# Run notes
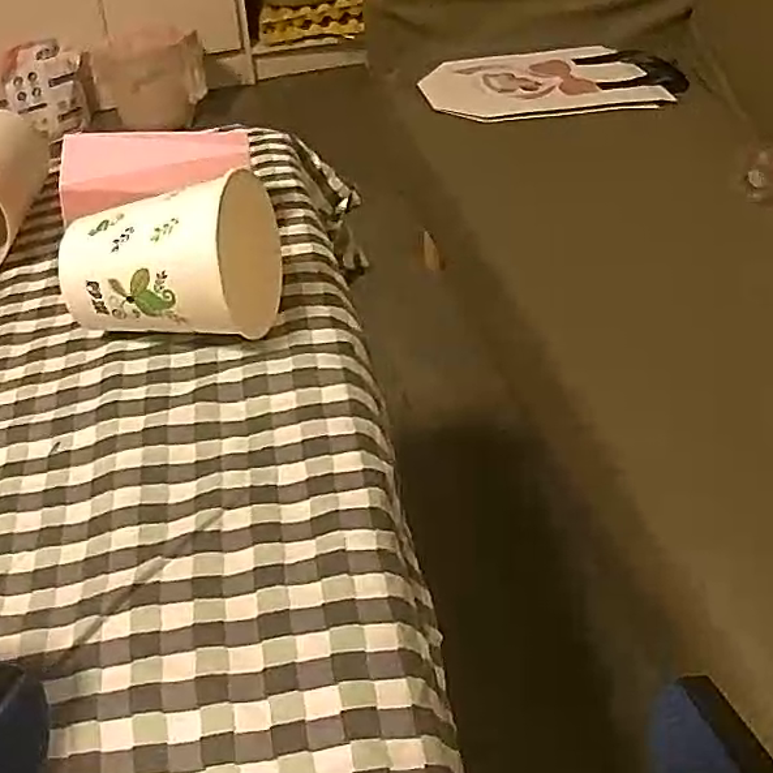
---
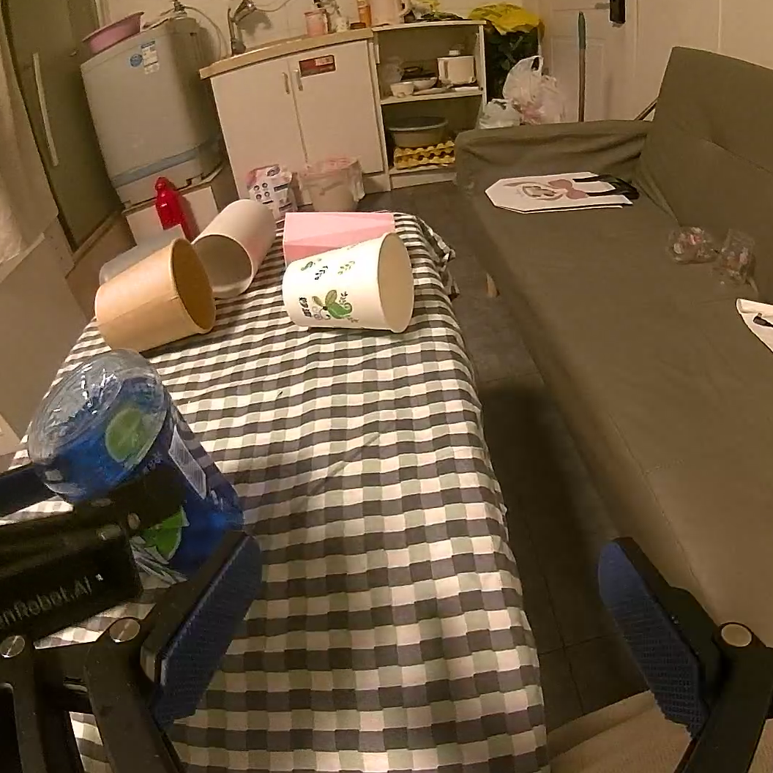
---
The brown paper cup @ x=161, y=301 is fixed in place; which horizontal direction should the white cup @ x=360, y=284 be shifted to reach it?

left

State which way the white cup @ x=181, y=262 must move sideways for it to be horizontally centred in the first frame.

right

